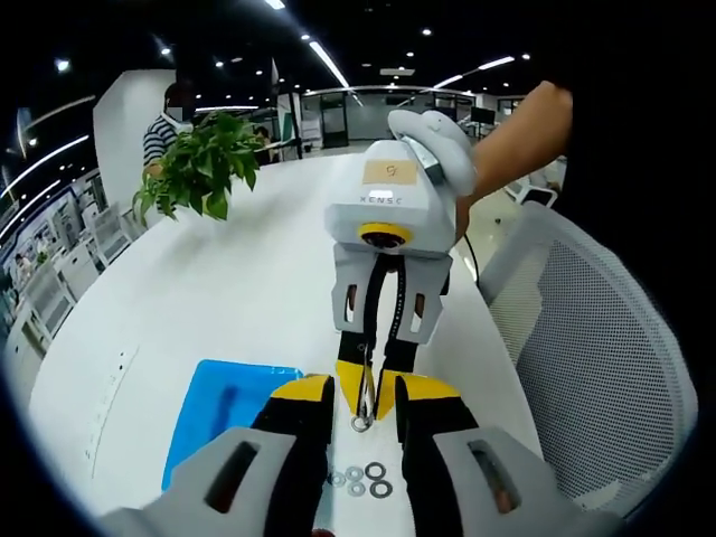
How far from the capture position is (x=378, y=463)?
0.160m

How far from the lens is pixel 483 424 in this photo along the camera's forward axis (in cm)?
17.7

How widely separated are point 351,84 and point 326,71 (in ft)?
3.055

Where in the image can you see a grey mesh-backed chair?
(604, 336)

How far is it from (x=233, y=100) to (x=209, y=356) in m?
5.749

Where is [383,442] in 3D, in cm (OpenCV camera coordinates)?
(1.9, 16.2, 17.8)

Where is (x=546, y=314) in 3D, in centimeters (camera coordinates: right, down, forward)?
(24.0, 5.9, 23.7)

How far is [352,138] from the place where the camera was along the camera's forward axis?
540.3 cm

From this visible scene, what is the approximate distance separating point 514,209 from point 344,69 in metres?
4.634

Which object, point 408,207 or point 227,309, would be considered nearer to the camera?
point 408,207

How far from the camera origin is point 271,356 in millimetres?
266

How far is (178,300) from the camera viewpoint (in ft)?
1.163

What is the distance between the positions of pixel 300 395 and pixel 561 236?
0.336 m

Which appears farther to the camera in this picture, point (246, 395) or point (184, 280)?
point (184, 280)

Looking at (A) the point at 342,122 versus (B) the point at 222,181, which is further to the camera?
(A) the point at 342,122

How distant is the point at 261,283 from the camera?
0.389m

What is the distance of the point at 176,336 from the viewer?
0.282 metres

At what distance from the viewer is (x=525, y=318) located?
272 millimetres
